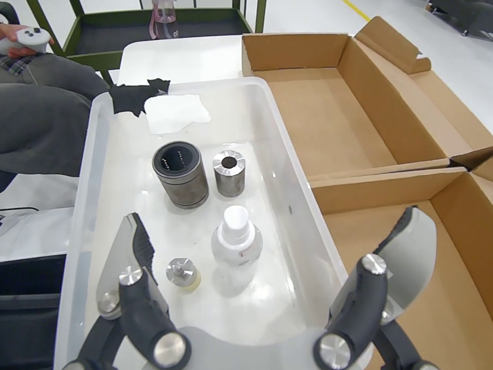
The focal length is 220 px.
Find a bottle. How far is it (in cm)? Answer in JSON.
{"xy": [162, 27], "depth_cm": 78.3}
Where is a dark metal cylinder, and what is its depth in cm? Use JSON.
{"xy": [190, 178], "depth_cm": 23.6}
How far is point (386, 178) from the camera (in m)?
0.244
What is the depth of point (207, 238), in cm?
26.8
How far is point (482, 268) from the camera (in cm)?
24.7
